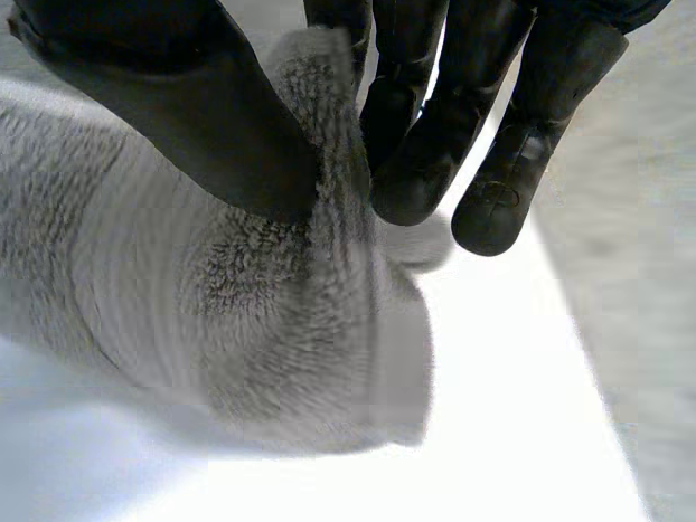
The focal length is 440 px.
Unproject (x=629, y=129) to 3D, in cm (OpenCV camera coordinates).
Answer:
(35.2, -16.5, 54.6)

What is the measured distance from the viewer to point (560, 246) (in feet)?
2.009

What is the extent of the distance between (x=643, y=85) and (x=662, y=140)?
72 millimetres

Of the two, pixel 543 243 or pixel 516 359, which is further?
pixel 543 243

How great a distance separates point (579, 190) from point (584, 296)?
144 mm

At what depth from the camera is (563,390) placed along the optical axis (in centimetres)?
52.2

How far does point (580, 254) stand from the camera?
1.952ft

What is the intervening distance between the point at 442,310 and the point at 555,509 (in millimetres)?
242

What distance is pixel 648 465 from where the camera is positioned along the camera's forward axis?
55.5cm

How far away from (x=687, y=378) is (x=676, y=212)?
0.198 meters

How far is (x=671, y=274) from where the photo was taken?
0.526 metres

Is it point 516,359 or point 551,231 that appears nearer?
point 516,359

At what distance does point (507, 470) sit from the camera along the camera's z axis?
426 mm

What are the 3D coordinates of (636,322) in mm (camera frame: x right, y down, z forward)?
(365, 78, 555)

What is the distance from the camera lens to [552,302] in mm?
572

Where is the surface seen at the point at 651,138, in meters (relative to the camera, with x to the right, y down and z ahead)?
(0.370, -0.150, 0.531)

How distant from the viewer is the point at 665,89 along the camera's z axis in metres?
0.519

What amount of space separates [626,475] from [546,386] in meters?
0.184

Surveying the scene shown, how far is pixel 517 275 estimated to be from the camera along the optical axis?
526 millimetres

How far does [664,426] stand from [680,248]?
22.0cm
